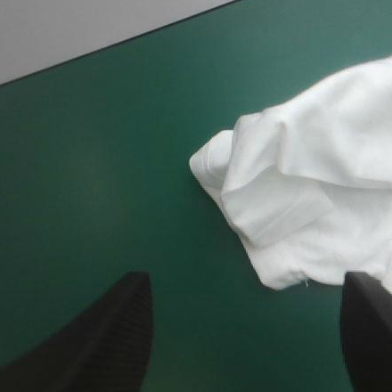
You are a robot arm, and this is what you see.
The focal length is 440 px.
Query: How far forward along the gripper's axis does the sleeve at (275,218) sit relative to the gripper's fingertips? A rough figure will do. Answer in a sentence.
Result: Measured along the approach axis, the fingertips are short of the sleeve at (275,218) by 0.12 meters.
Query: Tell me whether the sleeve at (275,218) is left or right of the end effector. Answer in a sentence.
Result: To reach the sleeve at (275,218), the hand has to go right.
